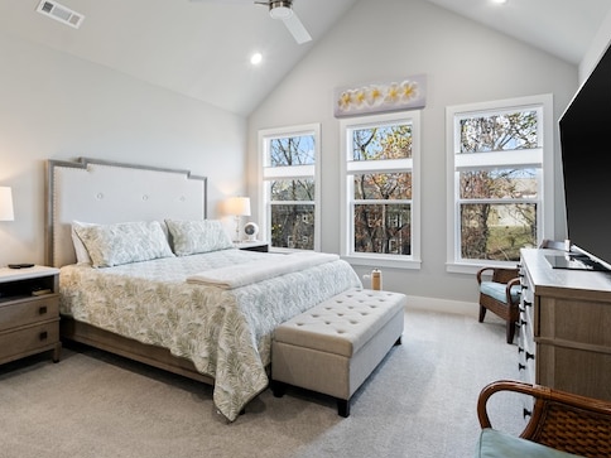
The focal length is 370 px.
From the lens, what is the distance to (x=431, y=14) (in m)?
4.51

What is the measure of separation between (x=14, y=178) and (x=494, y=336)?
4637 millimetres

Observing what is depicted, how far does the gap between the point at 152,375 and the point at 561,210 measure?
4.25 metres

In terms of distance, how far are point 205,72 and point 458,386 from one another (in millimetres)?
4362

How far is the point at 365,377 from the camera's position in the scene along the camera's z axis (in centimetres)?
252

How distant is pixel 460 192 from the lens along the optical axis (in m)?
4.55

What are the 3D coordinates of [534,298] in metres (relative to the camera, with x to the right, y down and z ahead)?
(0.96, 0.29, 1.60)

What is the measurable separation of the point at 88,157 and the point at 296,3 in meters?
2.94

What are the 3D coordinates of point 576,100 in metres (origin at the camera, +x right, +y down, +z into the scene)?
(1.48, -0.71, 2.08)

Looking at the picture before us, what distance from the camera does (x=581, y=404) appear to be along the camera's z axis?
1288 mm

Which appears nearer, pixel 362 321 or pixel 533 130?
pixel 362 321

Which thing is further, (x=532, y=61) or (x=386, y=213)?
(x=386, y=213)

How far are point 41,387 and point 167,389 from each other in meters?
0.88

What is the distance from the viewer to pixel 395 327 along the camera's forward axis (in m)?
3.18

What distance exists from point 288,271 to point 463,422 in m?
1.53

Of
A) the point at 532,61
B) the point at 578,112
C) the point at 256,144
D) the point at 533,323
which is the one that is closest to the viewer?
the point at 533,323

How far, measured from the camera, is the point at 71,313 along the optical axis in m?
3.07

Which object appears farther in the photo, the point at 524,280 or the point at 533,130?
the point at 533,130

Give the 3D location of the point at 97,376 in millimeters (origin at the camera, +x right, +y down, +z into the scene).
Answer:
(-1566, 1108, 2779)

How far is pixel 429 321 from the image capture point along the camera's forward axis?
13.7ft

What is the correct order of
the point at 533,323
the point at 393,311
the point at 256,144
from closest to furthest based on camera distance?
the point at 533,323, the point at 393,311, the point at 256,144

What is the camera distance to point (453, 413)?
2.36 meters

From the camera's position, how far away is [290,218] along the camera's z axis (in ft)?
18.9
